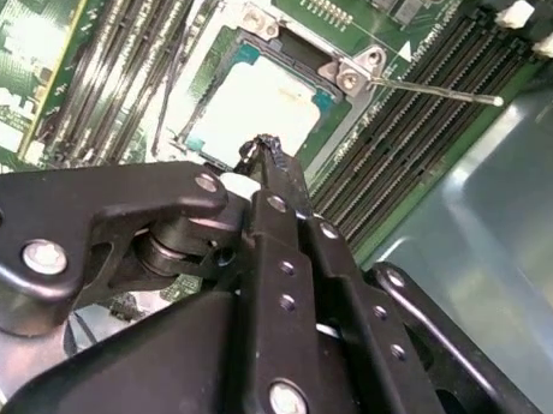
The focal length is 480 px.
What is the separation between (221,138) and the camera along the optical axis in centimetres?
20.8

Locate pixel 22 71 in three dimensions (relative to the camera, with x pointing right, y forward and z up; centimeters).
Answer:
(-11.0, 19.6, 5.9)

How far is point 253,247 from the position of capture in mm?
101

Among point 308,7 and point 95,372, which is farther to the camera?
point 308,7

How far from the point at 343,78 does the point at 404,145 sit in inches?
1.77

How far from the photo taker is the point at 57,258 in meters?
0.070

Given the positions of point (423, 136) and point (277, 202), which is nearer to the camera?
point (277, 202)

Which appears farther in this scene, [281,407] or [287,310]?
[287,310]

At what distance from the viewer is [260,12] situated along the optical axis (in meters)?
0.186

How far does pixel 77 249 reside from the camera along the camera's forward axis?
7.5 cm

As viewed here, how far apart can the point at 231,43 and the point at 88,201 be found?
0.416 feet

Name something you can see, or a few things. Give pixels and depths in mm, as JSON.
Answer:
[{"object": "cpu", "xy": [255, 102], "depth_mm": 200}]

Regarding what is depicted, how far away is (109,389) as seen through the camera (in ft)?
0.197

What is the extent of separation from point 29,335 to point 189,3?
0.154m

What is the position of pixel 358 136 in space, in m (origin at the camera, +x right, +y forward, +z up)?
(0.037, 0.220, 0.032)

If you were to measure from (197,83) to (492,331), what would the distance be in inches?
5.85

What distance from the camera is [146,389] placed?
2.48 inches

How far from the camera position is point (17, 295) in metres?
0.063
